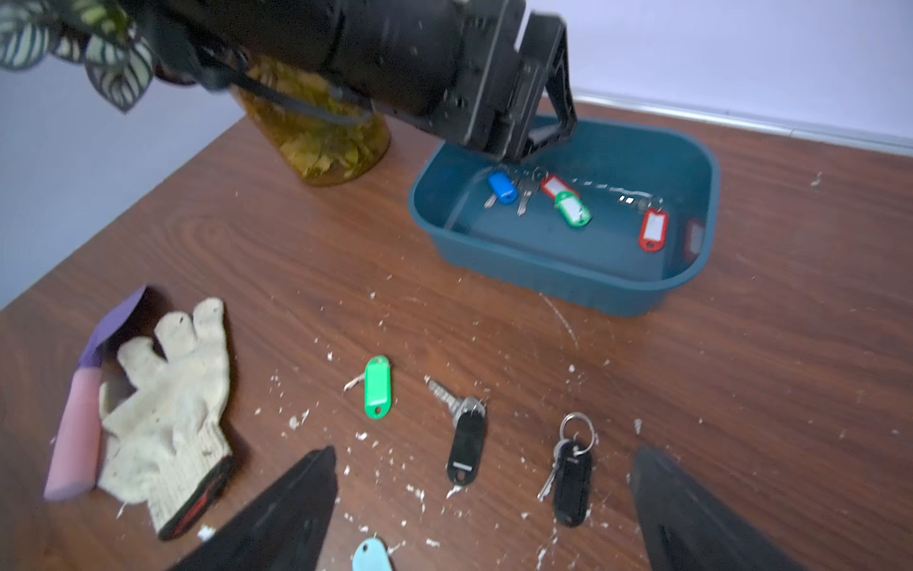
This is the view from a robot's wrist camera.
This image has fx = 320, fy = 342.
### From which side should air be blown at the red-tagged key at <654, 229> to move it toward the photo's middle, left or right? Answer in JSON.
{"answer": "right"}

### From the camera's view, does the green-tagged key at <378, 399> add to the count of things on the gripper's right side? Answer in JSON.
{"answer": "no"}

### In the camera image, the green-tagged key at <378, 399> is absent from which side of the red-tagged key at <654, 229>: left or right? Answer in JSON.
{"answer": "right"}

